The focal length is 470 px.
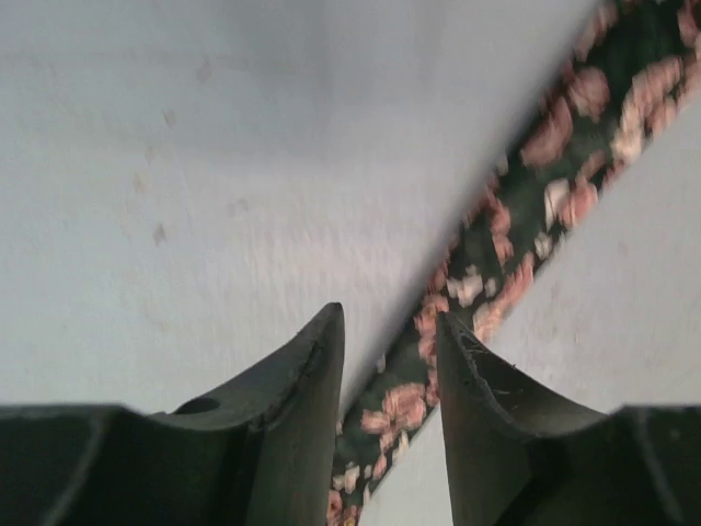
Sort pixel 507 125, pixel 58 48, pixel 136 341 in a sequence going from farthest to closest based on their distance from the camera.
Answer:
1. pixel 136 341
2. pixel 507 125
3. pixel 58 48

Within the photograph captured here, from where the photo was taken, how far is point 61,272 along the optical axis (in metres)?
0.19

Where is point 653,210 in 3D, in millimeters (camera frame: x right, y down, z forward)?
(140, -24, 204)

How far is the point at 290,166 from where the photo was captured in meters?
0.17

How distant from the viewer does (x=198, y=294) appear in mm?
199

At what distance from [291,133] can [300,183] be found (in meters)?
0.02

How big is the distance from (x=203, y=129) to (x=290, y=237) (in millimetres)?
51

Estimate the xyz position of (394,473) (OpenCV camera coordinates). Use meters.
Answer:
(0.027, 0.127, 0.281)

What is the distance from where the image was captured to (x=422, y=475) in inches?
11.22

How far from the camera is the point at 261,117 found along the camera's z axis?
0.17 metres

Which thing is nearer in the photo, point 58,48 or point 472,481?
point 472,481

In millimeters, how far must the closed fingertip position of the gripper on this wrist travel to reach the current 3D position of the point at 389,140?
68

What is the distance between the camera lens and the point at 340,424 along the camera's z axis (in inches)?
9.48

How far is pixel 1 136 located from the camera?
160 millimetres

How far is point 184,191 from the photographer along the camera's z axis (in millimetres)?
176

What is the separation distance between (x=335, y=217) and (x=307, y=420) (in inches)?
4.14

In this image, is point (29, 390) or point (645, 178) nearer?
point (645, 178)

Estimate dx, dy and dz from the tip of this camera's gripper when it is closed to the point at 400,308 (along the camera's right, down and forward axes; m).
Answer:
(0.012, 0.003, 0.067)

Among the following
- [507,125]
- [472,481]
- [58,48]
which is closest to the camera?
[472,481]

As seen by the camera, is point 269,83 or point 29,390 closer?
point 269,83

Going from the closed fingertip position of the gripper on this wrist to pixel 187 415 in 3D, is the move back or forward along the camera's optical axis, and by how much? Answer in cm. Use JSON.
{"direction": "back", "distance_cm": 7.8}

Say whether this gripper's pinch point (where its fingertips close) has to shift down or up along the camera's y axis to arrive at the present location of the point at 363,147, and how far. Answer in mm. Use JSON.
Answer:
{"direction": "up", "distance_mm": 61}

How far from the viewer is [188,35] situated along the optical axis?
0.494 feet

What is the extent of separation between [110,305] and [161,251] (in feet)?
0.11

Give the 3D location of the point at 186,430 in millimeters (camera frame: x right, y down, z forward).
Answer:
(-15, 15, 44)

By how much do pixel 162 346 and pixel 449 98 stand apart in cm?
15.7

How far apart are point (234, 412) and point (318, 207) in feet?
0.40
